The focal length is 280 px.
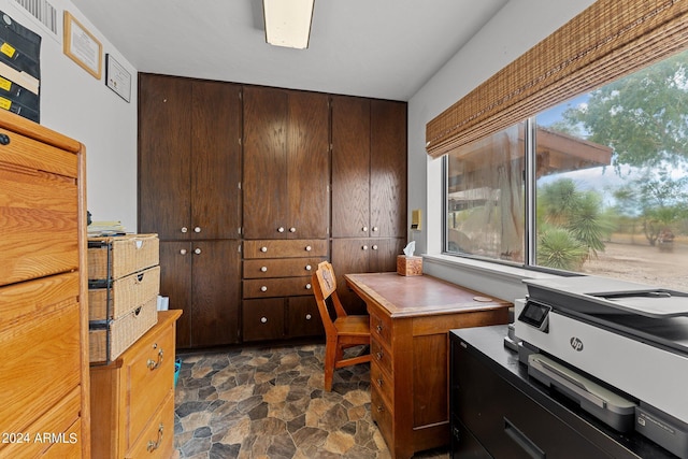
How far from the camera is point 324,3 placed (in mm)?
1668

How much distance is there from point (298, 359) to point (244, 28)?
8.47 ft

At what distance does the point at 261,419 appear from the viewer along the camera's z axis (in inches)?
68.0

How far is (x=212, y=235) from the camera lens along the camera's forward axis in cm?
257

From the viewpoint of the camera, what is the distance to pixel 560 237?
1.57m

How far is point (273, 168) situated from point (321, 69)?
3.15 feet

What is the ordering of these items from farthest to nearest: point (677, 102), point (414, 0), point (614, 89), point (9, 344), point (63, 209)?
point (414, 0)
point (614, 89)
point (677, 102)
point (63, 209)
point (9, 344)

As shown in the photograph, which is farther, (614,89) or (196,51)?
(196,51)

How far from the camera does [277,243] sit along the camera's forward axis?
270cm

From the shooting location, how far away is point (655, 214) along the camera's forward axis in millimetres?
1167

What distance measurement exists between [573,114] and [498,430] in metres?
1.60

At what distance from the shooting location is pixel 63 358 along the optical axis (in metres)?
0.77

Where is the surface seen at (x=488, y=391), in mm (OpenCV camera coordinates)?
(558, 627, 1086)

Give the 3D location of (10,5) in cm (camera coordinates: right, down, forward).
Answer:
(-153, -102, 129)

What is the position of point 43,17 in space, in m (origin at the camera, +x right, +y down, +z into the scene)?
(-1.57, -1.11, 1.47)

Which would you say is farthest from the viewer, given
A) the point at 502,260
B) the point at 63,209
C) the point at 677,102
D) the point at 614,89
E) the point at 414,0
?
the point at 502,260

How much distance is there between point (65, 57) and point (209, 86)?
1061 millimetres

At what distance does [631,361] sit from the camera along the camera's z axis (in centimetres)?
68

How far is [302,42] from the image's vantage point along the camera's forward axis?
1.92 metres

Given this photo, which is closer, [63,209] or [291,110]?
[63,209]

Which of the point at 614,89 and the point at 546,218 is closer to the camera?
the point at 614,89

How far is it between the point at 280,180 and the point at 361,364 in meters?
1.82

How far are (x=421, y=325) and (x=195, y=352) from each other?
220 centimetres
